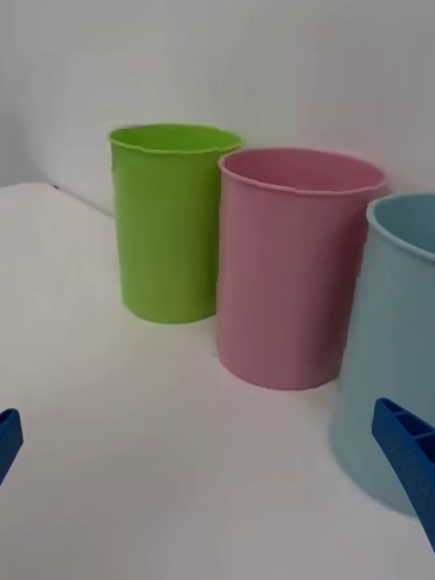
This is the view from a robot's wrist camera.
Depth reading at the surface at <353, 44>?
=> Its depth is about 18.7 inches.
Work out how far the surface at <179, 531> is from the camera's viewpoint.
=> Estimated at 14.0 inches.
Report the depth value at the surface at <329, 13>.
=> Approximately 19.0 inches.
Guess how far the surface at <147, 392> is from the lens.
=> Its depth is about 19.2 inches.
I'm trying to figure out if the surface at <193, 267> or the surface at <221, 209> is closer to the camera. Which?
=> The surface at <221, 209> is in front.
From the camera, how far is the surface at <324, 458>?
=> The surface at <324, 458> sits about 16.8 inches away.
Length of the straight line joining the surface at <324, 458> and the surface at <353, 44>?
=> The distance is about 16.0 inches.
